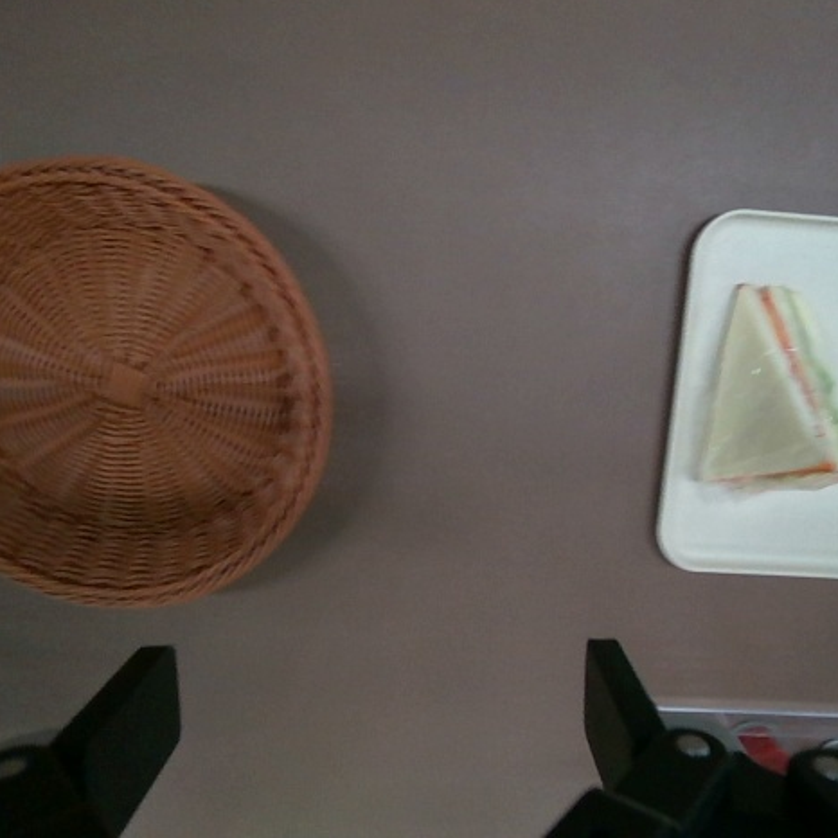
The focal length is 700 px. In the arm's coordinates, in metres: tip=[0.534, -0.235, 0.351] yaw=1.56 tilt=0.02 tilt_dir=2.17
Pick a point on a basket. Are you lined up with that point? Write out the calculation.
Basket: at (106, 380)
Where the gripper would land: (450, 413)
Error right in the image ≈ -0.239 m
Error up in the image ≈ 0.028 m
Image right, in the arm's axes = (cos(yaw), sin(yaw)) = (cos(1.56), sin(1.56)) = (0.011, 1.000)
Image up, in the arm's axes = (-sin(yaw), cos(yaw)) = (-1.000, 0.011)
Move = error right × image right + error up × image up = -0.239 × (0.011, 1.000) + 0.028 × (-1.000, 0.011) = (-0.031, -0.239) m
Goal = tip + move = (0.534, -0.235) + (-0.031, -0.239) = (0.503, -0.474) m
Distance to move = √((-0.031)² + (-0.239)²) = 0.241 m
Lined up (within 0.02 m)? 0.241 ≥ 0.02, so no
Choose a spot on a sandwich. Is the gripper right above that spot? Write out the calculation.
Sandwich: at (777, 398)
Where the gripper would land: (450, 413)
Error right in the image ≈ 0.222 m
Error up in the image ≈ 0.014 m
Image right, in the arm's axes = (cos(yaw), sin(yaw)) = (cos(1.56), sin(1.56)) = (0.011, 1.000)
Image up, in the arm's axes = (-sin(yaw), cos(yaw)) = (-1.000, 0.011)
Move = error right × image right + error up × image up = 0.222 × (0.011, 1.000) + 0.014 × (-1.000, 0.011) = (-0.012, 0.222) m
Goal = tip + move = (0.534, -0.235) + (-0.012, 0.222) = (0.522, -0.013) m
Distance to move = √((-0.012)² + 0.222²) = 0.222 m
Lined up (within 0.02 m)? 0.222 ≥ 0.02, so no
